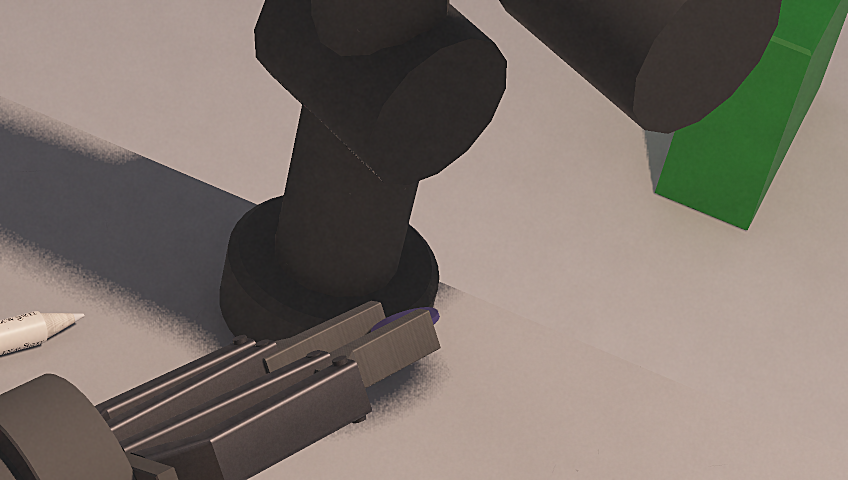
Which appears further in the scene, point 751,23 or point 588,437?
point 588,437

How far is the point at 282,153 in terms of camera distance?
258.3 centimetres

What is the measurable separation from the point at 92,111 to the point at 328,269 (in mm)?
1603

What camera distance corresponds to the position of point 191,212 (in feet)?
3.59

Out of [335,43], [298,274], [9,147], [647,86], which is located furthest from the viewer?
[9,147]

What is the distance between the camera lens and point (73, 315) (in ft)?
3.34

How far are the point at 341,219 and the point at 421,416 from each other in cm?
9.5

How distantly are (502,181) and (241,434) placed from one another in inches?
76.58

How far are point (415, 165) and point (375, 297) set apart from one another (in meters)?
0.08

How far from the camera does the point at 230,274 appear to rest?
1.03m

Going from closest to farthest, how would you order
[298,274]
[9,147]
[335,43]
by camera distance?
[335,43] < [298,274] < [9,147]

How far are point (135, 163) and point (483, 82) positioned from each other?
22.0 centimetres

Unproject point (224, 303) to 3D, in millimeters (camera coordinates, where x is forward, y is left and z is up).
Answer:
(1038, 85, -27)

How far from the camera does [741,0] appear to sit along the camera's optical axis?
0.83 metres

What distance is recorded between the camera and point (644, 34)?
81.6cm

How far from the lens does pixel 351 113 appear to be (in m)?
0.94

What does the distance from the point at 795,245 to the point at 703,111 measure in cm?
179.5

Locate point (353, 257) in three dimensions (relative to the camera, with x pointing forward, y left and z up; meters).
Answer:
(1.005, 0.029, -0.007)

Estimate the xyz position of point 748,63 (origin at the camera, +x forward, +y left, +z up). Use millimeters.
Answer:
(864, -115, 63)

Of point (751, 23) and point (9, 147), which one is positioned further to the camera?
point (9, 147)

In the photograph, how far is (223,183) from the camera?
2.53 m

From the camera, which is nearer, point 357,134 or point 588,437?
point 357,134

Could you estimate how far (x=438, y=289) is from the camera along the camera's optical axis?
42.83 inches
